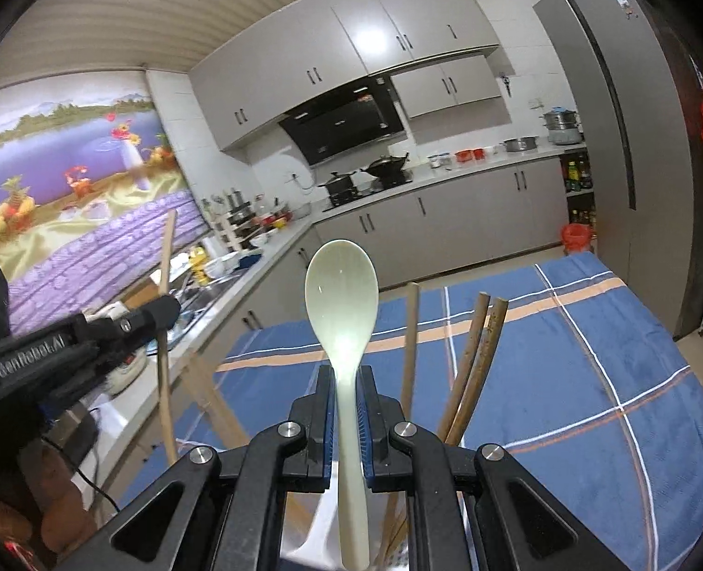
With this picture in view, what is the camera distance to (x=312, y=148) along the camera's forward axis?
2.21m

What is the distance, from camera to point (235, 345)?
63.7 centimetres

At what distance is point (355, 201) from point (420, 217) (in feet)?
1.62

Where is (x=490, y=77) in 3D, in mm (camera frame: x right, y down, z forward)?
(1075, -1610, 1556)

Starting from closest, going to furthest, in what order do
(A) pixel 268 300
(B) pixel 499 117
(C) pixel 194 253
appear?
1. (A) pixel 268 300
2. (C) pixel 194 253
3. (B) pixel 499 117

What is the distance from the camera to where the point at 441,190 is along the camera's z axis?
1838 mm

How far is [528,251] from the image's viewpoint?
190.0 cm

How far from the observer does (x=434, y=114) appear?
201.6 cm

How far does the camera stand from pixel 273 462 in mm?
61

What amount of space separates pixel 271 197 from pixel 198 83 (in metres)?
1.37

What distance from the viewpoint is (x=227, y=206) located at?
206.5 cm

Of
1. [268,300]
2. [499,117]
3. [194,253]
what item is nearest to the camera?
[268,300]

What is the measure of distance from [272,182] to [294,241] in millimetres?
1113

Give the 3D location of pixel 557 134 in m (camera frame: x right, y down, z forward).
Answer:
(1.603, -1.193, 1.543)

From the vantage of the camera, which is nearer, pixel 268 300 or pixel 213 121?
pixel 268 300

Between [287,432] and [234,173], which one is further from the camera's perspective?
[234,173]

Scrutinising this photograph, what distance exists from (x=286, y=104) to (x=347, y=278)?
225.8cm

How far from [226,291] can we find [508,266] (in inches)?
73.94

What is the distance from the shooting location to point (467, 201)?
6.020ft

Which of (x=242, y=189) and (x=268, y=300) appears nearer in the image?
(x=268, y=300)

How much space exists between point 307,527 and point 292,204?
2690 mm

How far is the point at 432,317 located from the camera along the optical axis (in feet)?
1.49

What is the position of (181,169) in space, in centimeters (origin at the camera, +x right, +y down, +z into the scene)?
(-117.2, -82.9, 161.6)
